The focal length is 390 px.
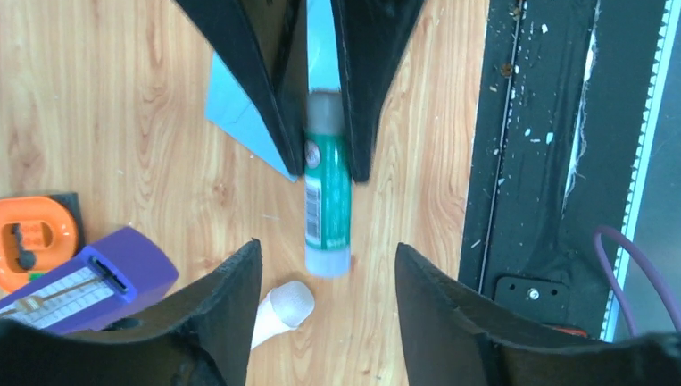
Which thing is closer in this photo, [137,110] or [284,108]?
[284,108]

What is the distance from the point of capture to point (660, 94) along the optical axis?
0.358m

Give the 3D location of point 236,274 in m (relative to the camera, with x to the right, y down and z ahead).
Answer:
(-0.029, 0.023, 0.106)

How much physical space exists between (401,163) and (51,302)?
36.6 cm

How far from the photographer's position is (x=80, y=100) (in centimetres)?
46.8

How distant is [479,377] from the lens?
0.064 meters

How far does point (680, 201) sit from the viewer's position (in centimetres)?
36.3

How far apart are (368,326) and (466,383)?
381 mm

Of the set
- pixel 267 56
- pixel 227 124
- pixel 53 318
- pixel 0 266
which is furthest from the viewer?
pixel 0 266

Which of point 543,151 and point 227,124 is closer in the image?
point 543,151

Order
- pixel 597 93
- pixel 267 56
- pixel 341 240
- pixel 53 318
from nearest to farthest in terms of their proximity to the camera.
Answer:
pixel 267 56, pixel 341 240, pixel 53 318, pixel 597 93

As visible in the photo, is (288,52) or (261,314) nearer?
(288,52)

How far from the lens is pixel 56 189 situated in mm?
488

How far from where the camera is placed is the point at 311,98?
13.8 centimetres

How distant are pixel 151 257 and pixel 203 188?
10.4cm

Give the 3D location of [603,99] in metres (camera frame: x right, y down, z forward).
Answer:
(0.247, -0.087, 0.366)

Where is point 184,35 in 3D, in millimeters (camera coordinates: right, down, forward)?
(-177, -178, 436)

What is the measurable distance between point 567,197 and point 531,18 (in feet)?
0.577

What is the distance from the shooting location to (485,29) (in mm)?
381

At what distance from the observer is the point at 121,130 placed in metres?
0.462

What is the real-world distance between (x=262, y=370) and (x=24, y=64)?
484mm

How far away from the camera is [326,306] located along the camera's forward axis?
0.439 meters

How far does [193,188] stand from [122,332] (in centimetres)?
41.3
